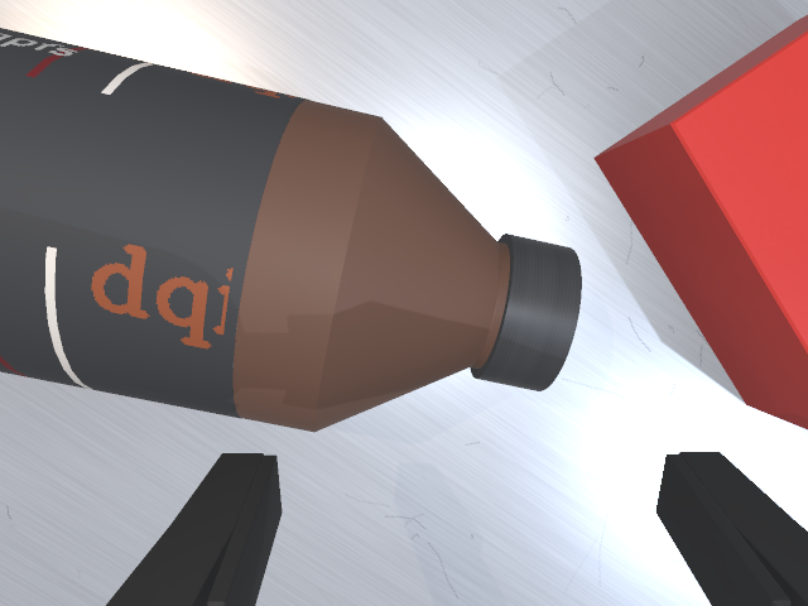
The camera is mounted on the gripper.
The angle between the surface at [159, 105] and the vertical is 48 degrees.
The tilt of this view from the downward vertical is 6 degrees.
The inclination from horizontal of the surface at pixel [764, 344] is 90 degrees.
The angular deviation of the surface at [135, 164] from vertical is 72 degrees.
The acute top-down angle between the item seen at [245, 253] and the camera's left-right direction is 12 degrees.
